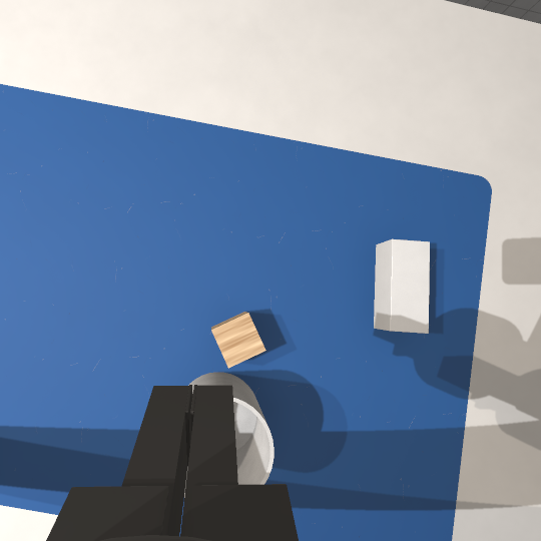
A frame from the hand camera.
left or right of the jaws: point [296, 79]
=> Right
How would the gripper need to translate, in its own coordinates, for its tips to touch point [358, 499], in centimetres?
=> Right 14.8 centimetres, down 23.7 centimetres, forward 17.3 centimetres
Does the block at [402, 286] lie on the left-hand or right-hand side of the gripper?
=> Right
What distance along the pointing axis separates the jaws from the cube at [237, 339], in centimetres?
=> Approximately 19.1 centimetres
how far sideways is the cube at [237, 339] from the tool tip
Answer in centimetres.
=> Right 2.5 centimetres
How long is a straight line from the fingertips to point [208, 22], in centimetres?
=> Approximately 42.7 centimetres
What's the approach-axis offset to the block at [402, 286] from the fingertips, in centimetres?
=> Approximately 21.4 centimetres
